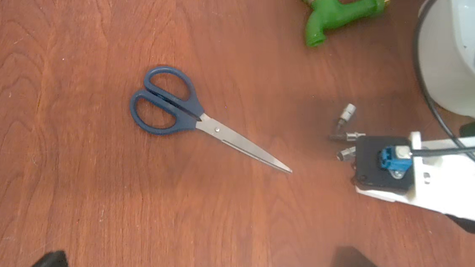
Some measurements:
If y coordinates were measured upward from the bottom edge of the photo, which of the scissors or the green plastic tap would have the larger y?
the green plastic tap
Sliding the green plastic tap straight sideways in the image until it meets the scissors, which direction would it travel: left or right?
left
If this image were mirrored left-to-right, would the green plastic tap then be to the right or left of the scissors?
left
When handing tools across in bottom-to-top image order, which of the green plastic tap or the scissors passes over last?
the green plastic tap
